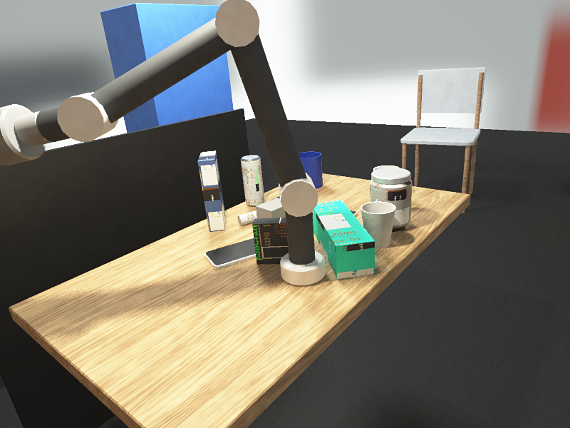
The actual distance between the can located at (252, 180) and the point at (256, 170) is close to 2.7 cm.
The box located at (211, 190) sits 95.0 cm from the camera.
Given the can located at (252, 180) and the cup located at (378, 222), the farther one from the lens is the can.
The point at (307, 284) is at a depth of 72.7 cm.
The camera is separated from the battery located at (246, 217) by 100.1 cm.
